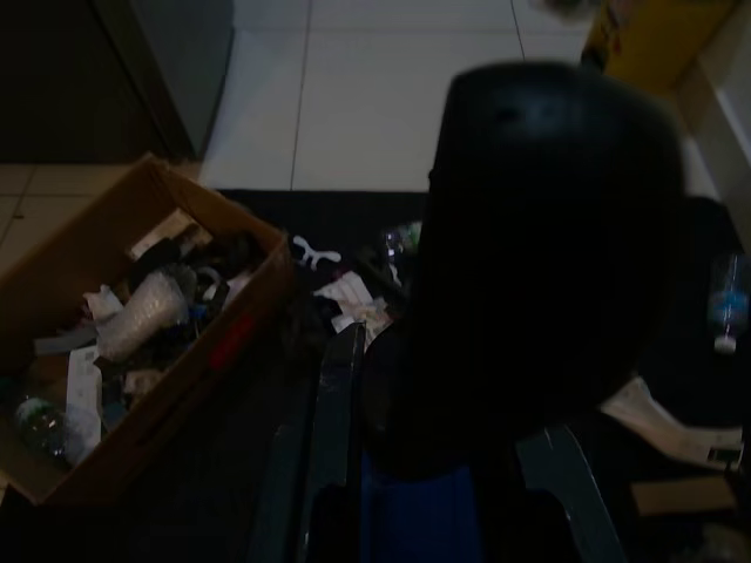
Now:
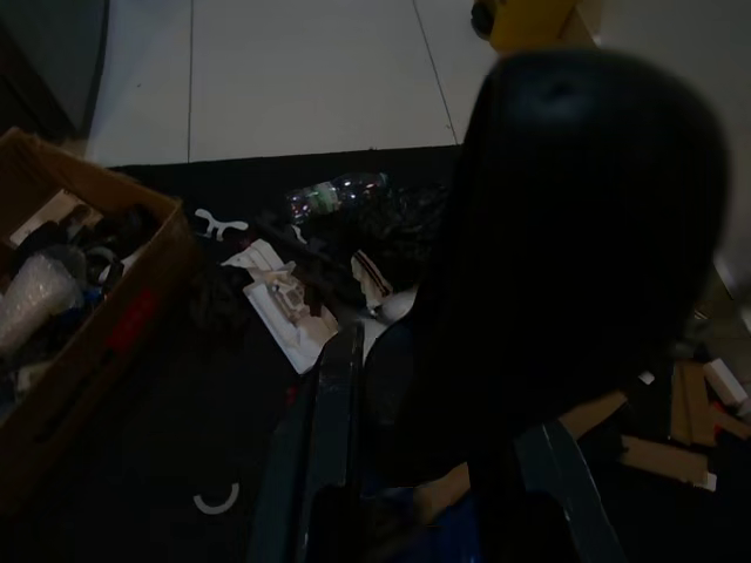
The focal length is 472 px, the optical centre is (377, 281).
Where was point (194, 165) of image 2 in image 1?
[296, 194]
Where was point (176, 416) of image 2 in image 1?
[258, 437]
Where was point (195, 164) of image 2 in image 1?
[297, 193]
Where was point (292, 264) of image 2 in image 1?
[381, 301]
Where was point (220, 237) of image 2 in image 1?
[314, 266]
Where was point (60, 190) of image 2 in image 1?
[177, 209]
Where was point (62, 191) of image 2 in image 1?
[179, 210]
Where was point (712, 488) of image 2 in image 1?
out of view
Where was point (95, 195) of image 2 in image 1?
[208, 218]
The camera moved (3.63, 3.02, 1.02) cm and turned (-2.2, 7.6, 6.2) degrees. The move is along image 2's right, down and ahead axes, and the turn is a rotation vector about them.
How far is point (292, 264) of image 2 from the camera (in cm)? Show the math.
Match in image 1: (381, 301)
Lens distortion: small
Without the rotation = (381, 301) rotated by (2.2, -7.6, -6.2) degrees = (319, 286)
Disparity in x = 319 - 292 = 27 px
Pixels from centre = 319 - 377 = -58 px
Depth = (focal length × move right - pixels from centre × move ahead) / disparity = (472 × 3.63 - (-58) × 1.02) / 27 = (1713.36 - (-59.16)) / 27 = 1772.52 / 27 = 65.6 cm
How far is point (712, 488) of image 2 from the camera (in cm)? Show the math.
Match in image 1: out of view, so can't triangulate
Depth by eye ≈ 58.6 cm
